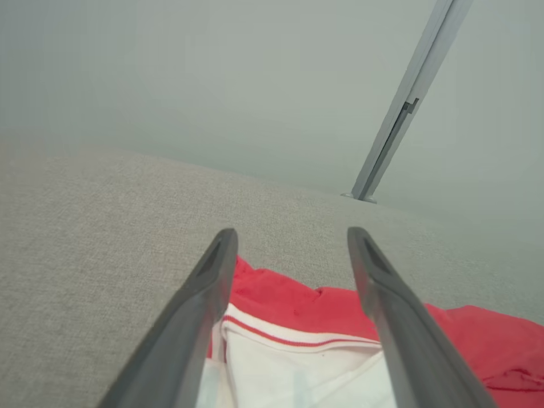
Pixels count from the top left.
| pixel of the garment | (505, 346) |
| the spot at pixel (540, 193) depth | 28.5 inches |
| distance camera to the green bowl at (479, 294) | No green bowl visible |
